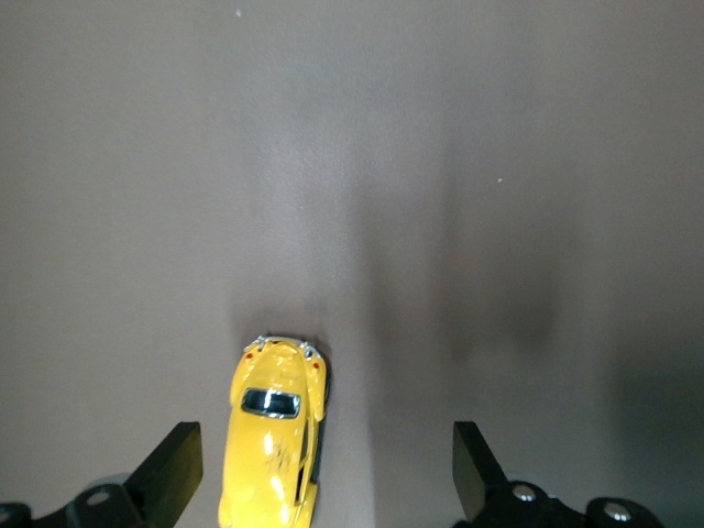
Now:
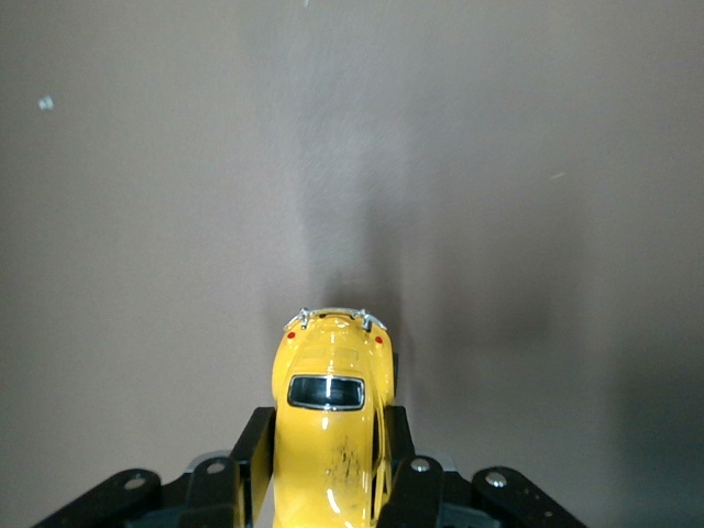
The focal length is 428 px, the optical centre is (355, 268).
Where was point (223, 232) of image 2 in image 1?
[187, 239]
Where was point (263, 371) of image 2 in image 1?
[232, 371]
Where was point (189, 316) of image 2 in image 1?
[158, 321]
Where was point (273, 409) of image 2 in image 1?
moved
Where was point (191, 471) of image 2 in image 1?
on the gripper
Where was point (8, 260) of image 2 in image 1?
out of view
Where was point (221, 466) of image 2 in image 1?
on the gripper
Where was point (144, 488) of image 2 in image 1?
on the gripper
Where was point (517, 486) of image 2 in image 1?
on the gripper
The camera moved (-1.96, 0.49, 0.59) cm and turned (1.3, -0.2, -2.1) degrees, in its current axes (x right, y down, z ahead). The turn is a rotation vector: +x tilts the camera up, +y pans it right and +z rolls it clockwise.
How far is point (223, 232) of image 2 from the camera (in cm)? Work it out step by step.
In image 1: (187, 239)
Lens distortion: small
With the camera's turn undone = (187, 239) rotated by (-1.3, 0.2, 2.1) degrees = (190, 243)
Shift in x = 190 − 223 = -33 px
Pixels from centre = 190 − 355 = -165 px
Depth = (focal length × move right − pixels from centre × move ahead) ÷ shift = (428 × (-1.96) − (-165) × 0.59) ÷ (-33) = (-838.88 − (-97.35)) ÷ (-33) = -741.53 ÷ (-33) = 22.5 cm
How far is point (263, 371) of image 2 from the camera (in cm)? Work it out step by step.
In image 1: (232, 371)
Lens distortion: small
With the camera's turn undone = (232, 371) rotated by (-1.3, 0.2, 2.1) degrees = (229, 377)
Shift in x = 229 − 263 = -34 px
Pixels from centre = 229 − 355 = -126 px
Depth = (focal length × move right − pixels from centre × move ahead) ÷ shift = (428 × (-1.96) − (-126) × 0.59) ÷ (-34) = (-838.88 − (-74.34)) ÷ (-34) = -764.54 ÷ (-34) = 22.5 cm
